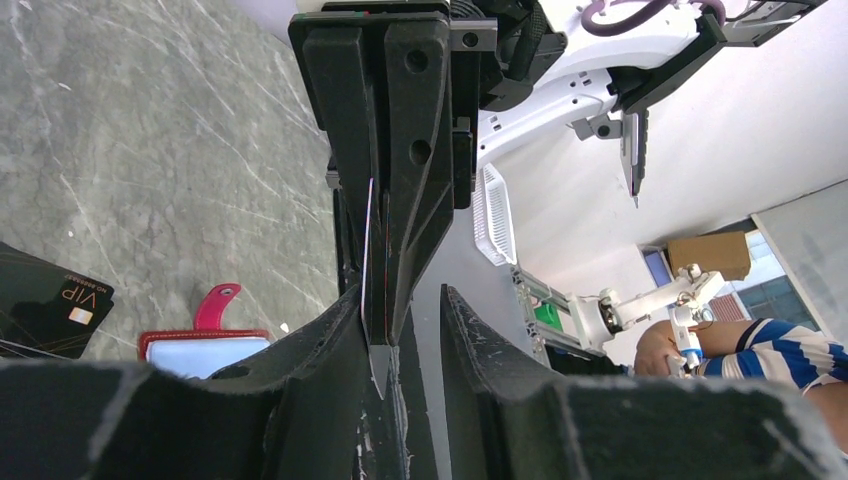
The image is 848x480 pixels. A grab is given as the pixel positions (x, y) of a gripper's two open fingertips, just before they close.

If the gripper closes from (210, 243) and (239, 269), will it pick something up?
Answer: No

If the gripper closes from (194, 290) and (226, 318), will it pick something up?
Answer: Yes

